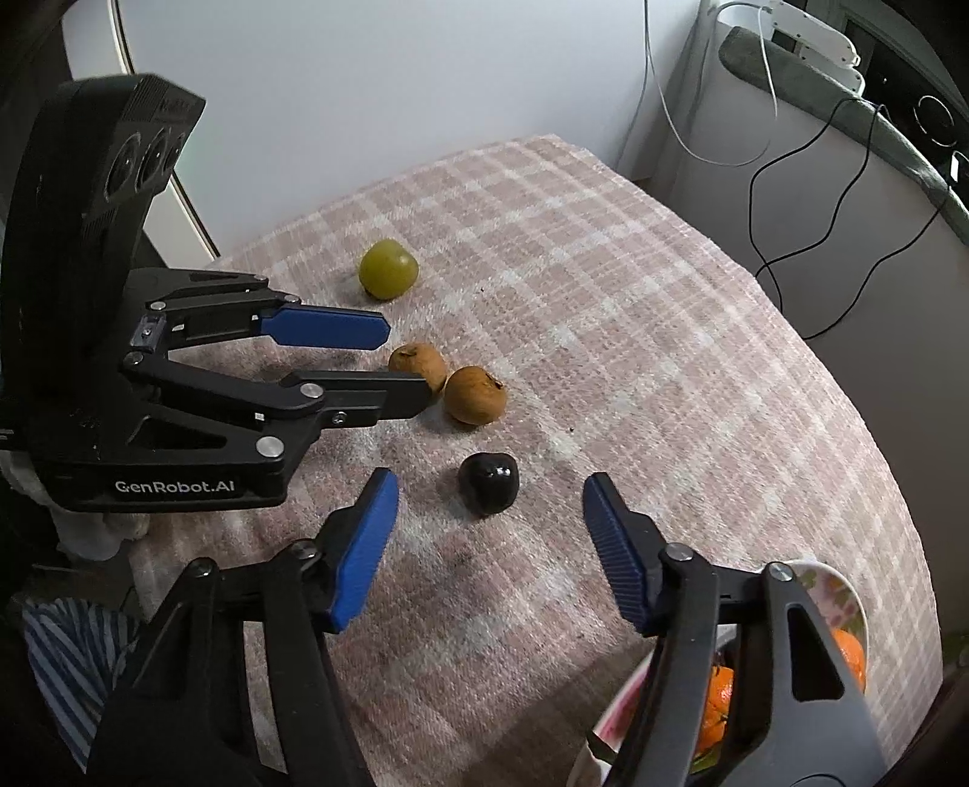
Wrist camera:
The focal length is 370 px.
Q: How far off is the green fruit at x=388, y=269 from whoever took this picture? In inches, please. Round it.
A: 8 in
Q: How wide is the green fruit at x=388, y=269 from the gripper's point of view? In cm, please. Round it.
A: 3 cm
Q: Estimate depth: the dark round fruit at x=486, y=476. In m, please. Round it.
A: 0.14 m
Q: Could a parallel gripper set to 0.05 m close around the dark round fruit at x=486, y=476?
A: Yes
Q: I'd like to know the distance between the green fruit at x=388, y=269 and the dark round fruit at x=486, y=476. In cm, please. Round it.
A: 12 cm
